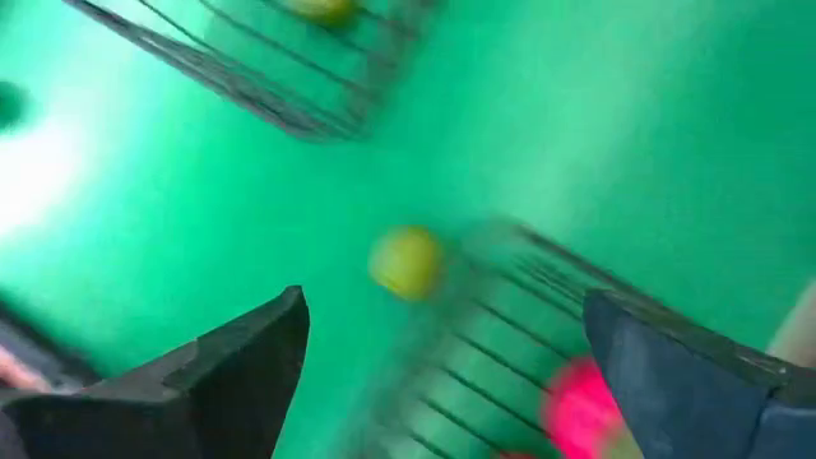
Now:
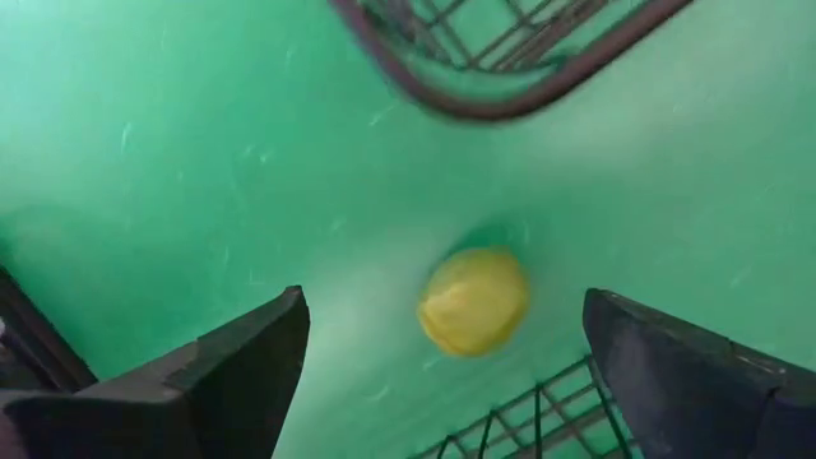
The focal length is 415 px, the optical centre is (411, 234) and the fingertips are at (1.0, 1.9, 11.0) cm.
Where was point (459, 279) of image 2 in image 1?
[398, 252]
